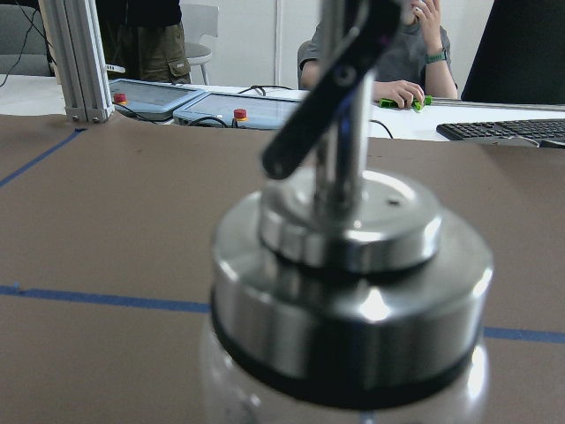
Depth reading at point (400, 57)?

1.341 m.

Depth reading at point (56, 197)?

0.446 m.

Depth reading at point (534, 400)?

0.249 m.

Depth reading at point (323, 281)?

0.138 m.

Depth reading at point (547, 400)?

0.250 m.

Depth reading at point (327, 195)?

0.151 m.

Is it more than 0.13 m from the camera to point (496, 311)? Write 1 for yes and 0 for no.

1

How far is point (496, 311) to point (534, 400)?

0.078 m.

